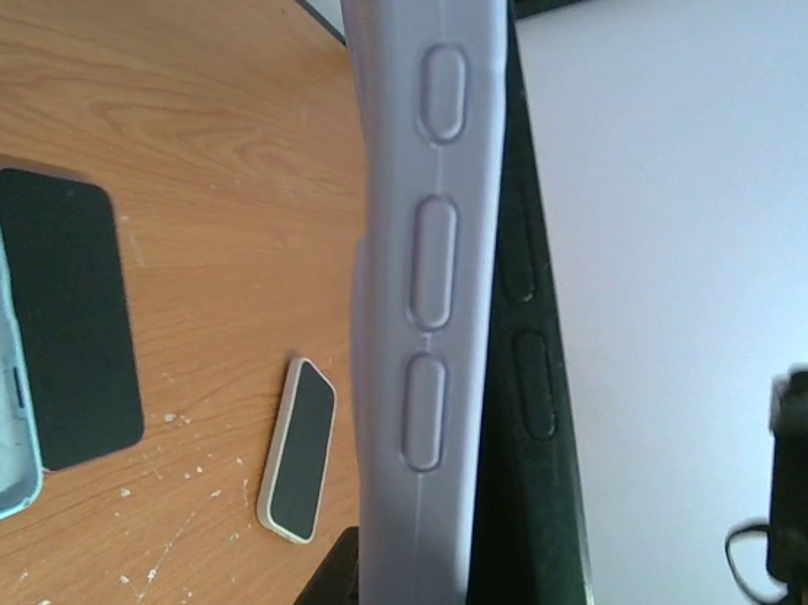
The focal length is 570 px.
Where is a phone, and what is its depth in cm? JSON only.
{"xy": [295, 467], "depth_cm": 47.4}
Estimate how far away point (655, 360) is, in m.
0.77
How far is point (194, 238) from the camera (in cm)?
40.3
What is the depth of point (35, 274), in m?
0.27
